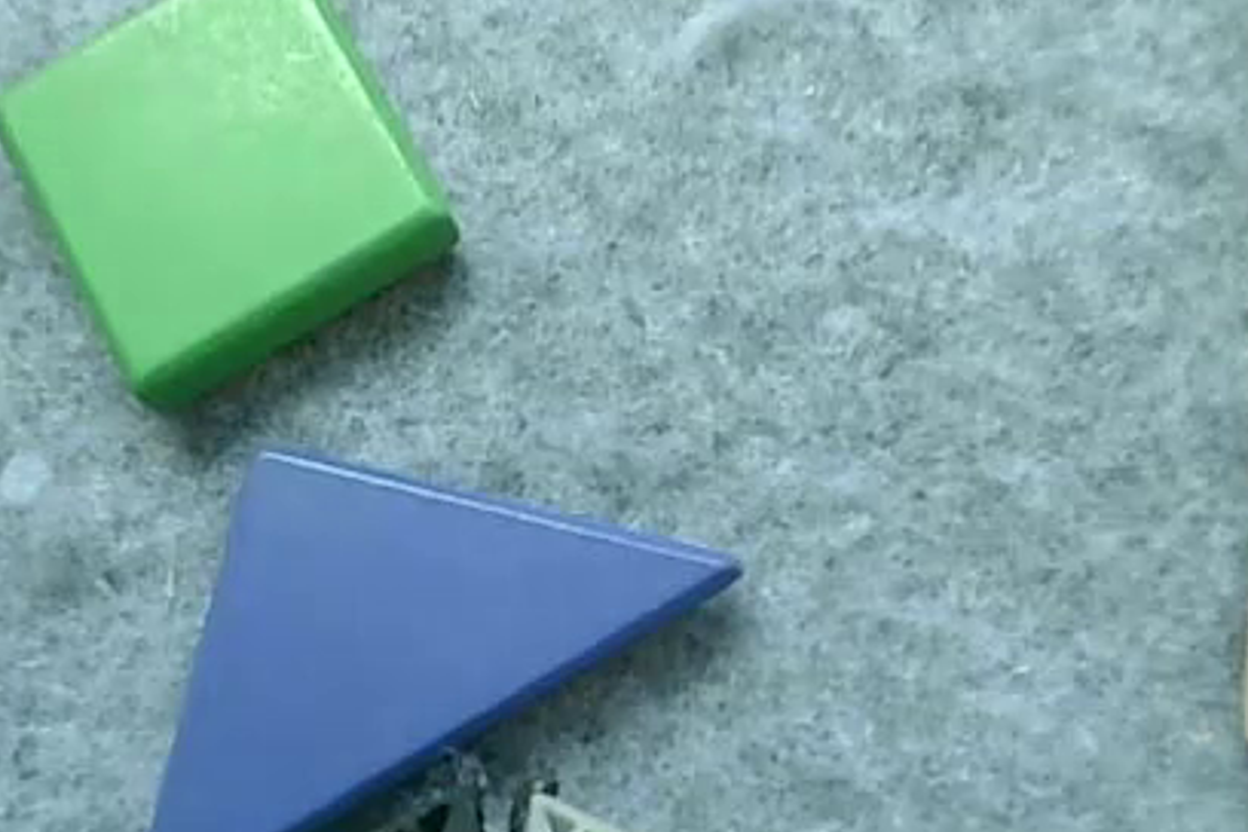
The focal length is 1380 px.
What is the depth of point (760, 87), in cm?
13.9
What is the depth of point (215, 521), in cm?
14.0
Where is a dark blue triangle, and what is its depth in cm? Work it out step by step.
Pixel: (383, 659)
Opposite edges: (267, 454), (442, 752)
Span in pixels = sqrt((442 - 267)^2 + (752 - 454)^2) = 346 px
Real span: about 3.3 cm
Distance from the camera = focal length * real span / span in pixels = 1380 * 3.3 / 346 = 13.2 cm
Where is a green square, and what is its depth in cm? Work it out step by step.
Pixel: (215, 157)
Opposite edges: (132, 17), (311, 331)
Span in pixels = sqrt((311 - 132)^2 + (331 - 17)^2) = 361 px
Real span: about 3.6 cm
Distance from the camera = focal length * real span / span in pixels = 1380 * 3.6 / 361 = 13.8 cm
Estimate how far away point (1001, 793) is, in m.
0.13
